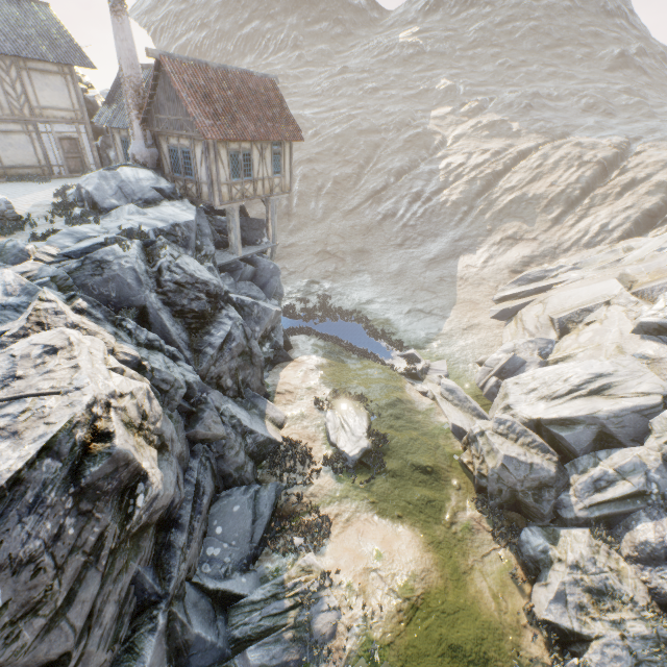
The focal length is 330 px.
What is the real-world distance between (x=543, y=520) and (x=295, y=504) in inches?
373

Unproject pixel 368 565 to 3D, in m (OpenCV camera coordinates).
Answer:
(1.06, 7.05, 10.14)

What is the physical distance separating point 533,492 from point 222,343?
13.1m

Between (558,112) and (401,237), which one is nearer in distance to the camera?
(401,237)

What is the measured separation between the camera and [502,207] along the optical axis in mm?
35781

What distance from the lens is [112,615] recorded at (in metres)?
5.41

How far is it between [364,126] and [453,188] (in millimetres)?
22094

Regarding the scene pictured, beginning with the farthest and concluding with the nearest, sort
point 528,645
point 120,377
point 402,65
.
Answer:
1. point 402,65
2. point 528,645
3. point 120,377

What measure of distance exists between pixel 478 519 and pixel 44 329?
48.2 ft

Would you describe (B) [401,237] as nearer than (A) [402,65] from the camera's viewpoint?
Yes

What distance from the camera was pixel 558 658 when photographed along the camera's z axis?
30.6 feet

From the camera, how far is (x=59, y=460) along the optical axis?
4.36 meters

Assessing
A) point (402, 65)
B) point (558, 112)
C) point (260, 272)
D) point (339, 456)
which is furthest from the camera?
point (402, 65)

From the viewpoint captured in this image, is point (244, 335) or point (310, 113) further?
point (310, 113)

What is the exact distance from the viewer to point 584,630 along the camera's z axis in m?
9.32

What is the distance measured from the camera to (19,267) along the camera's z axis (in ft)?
27.7

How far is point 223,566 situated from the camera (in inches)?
358

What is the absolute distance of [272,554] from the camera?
10.2 meters

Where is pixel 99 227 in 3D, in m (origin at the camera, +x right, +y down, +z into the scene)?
(-8.44, -3.81, 12.02)

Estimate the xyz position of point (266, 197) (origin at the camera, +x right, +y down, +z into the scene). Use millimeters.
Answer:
(-4016, -8124, 19922)

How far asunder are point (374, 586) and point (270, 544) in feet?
10.9

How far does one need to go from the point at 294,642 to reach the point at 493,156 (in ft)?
168

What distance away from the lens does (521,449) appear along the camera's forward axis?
525 inches
